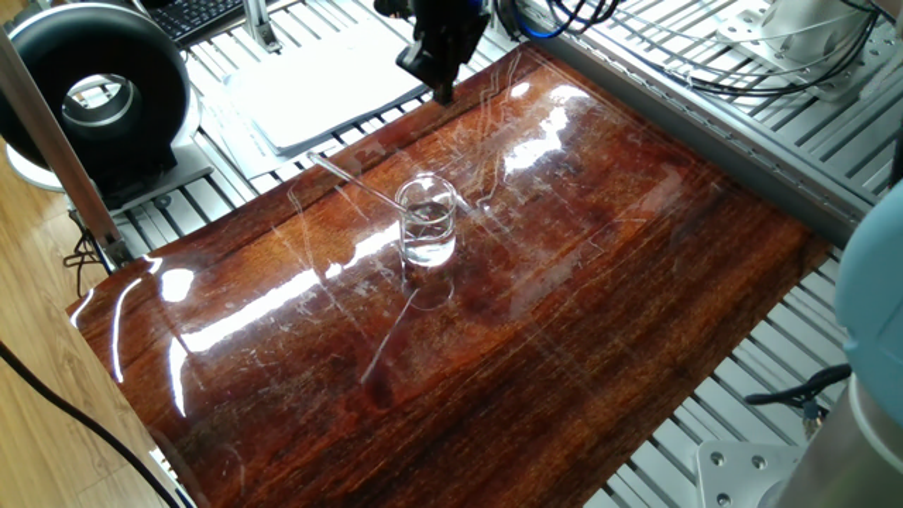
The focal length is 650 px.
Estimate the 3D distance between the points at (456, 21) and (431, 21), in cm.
2.5
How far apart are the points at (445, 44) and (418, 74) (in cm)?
4.0
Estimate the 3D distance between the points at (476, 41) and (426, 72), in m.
0.079
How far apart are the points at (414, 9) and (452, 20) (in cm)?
4.1
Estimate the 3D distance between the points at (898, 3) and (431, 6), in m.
0.387
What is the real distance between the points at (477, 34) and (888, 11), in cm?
42.5
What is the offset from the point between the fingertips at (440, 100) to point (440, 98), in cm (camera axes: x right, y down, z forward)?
0.0, 0.1, -1.6
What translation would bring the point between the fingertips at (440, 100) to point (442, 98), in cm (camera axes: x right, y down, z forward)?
0.2, 0.1, -1.7
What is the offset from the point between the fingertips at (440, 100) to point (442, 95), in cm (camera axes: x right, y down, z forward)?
0.2, -0.2, -2.0
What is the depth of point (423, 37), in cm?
64.6
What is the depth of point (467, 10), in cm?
62.5
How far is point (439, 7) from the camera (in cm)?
61.6
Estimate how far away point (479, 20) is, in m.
0.707
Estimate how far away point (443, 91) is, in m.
0.732
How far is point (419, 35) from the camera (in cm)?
65.3
